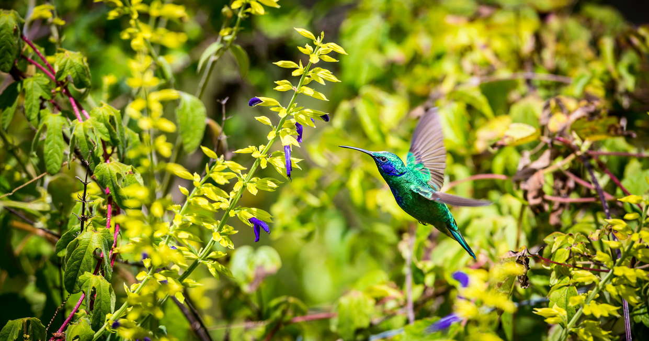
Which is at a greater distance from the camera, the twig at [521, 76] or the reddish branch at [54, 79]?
The twig is the farther one.
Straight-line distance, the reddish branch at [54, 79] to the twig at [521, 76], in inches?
I'd say 16.6 in.
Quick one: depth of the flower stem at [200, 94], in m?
Somewhere near 0.443 m.
